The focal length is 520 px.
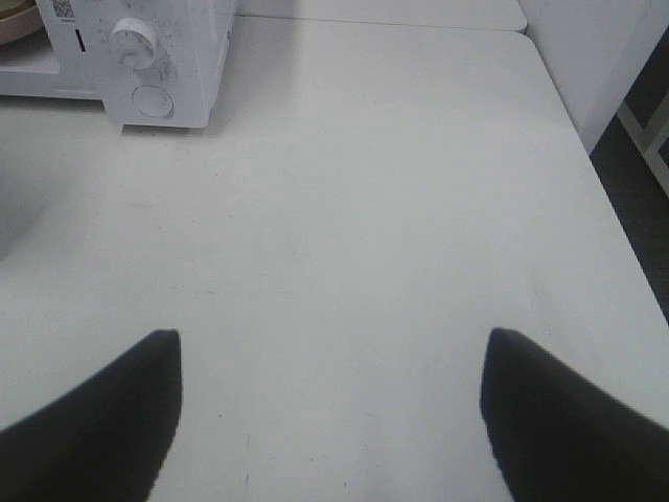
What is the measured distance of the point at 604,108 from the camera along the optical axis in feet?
1.82

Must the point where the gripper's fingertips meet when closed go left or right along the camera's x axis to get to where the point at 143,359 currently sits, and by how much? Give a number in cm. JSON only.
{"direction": "left", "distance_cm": 3.6}

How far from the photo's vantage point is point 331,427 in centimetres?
35.3

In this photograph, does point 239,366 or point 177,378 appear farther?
point 239,366

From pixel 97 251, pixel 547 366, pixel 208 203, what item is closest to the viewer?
pixel 547 366

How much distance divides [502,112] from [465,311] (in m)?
0.27

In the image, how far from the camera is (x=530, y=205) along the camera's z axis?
1.633 ft

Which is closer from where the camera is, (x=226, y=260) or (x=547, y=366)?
(x=547, y=366)

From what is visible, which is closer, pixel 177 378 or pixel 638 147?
pixel 177 378

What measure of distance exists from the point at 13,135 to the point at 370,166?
0.35 meters

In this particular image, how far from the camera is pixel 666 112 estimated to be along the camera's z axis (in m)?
1.53

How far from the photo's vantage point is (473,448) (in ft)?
1.15

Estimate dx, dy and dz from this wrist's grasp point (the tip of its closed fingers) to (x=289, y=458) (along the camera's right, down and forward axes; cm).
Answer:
(-2.9, 11.5, 21.9)

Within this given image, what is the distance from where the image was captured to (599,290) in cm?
44.0

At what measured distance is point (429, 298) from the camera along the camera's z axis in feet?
1.39

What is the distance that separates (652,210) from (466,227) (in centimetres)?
129.8

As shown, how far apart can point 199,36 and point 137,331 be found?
252 millimetres

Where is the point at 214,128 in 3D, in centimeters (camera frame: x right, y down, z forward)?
(-12.2, -10.6, 53.5)

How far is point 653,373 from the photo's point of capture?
0.40m

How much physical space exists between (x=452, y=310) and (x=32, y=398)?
30.6cm

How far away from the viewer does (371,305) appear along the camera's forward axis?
0.41 m

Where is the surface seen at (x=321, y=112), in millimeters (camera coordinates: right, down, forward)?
(-14, -128, 563)

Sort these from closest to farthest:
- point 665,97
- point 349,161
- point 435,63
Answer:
point 349,161 → point 435,63 → point 665,97

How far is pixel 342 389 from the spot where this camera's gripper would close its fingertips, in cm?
26.2

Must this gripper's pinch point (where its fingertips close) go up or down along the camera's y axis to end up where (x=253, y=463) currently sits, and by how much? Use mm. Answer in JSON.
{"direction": "down", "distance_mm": 117}

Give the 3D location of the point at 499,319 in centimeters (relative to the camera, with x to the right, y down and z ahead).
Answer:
(13.0, 7.0, 41.5)
